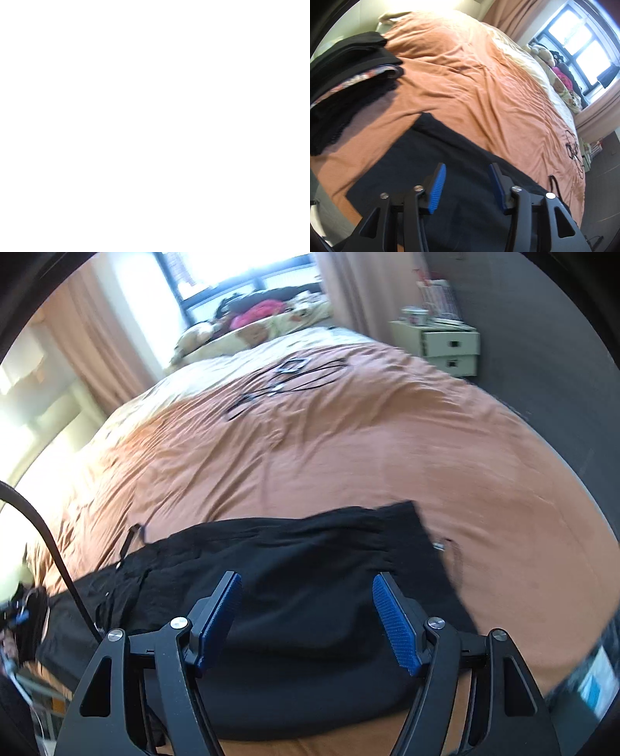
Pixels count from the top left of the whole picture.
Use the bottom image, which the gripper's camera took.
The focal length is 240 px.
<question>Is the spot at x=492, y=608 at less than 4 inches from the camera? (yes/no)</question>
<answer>no</answer>
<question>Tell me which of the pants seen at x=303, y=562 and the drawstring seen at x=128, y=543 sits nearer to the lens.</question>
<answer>the pants</answer>
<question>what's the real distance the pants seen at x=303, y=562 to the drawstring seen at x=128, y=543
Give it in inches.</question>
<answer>14.8 inches</answer>
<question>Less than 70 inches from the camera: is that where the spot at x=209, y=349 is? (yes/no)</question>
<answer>yes</answer>
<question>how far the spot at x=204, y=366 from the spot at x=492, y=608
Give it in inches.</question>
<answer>52.4 inches</answer>
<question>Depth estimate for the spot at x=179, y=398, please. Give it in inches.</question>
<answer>31.8 inches</answer>
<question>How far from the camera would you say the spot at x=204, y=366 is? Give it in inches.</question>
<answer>38.6 inches</answer>
